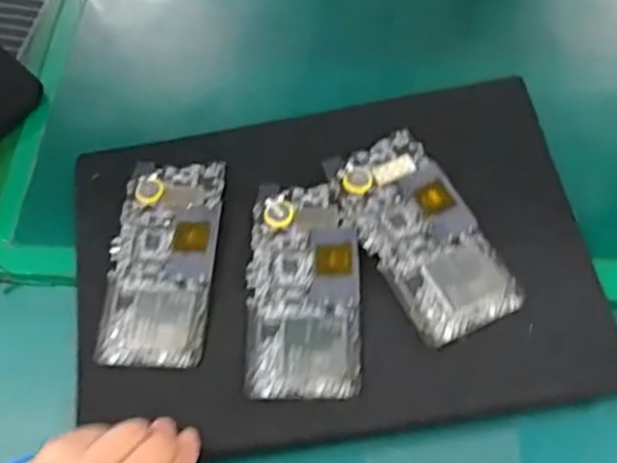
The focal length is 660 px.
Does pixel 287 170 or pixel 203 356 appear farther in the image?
pixel 287 170

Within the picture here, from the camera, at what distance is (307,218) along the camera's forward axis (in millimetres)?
460

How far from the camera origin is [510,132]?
1.582 feet

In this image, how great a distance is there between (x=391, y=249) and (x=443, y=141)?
97 mm

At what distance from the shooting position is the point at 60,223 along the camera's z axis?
0.519 m

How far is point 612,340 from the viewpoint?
0.397m

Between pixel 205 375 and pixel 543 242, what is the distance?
0.779 ft

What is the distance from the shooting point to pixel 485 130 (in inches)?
19.06

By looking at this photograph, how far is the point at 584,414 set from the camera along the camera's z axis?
0.426m

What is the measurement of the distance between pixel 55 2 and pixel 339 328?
1.331 feet

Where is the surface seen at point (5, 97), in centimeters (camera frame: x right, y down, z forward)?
(-24.7, -10.7, 54.8)

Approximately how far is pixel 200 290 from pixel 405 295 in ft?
0.452

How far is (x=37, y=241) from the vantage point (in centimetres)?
50.6

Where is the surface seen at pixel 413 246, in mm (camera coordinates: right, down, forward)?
(70, 12, 441)

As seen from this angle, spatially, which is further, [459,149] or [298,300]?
[459,149]

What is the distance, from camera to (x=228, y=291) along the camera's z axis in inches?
17.34

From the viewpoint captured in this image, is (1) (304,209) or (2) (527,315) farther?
(1) (304,209)

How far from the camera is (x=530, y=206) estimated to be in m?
0.450

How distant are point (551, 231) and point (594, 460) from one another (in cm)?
15.3

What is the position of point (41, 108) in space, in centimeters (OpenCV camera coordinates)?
(-21.9, -9.8, 54.9)

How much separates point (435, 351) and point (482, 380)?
0.110ft
